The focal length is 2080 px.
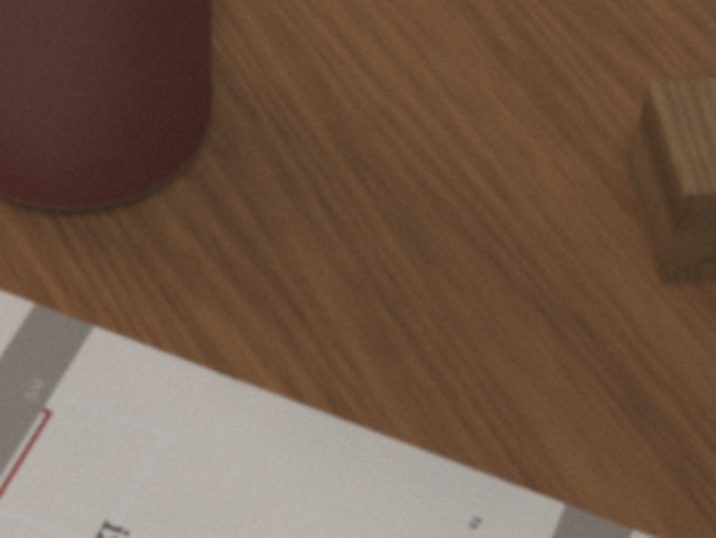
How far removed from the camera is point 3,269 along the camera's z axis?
0.478 meters

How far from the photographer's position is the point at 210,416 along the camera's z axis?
0.456 meters

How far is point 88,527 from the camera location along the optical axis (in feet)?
1.435

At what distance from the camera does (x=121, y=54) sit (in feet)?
1.473

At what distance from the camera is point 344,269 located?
48.4 centimetres
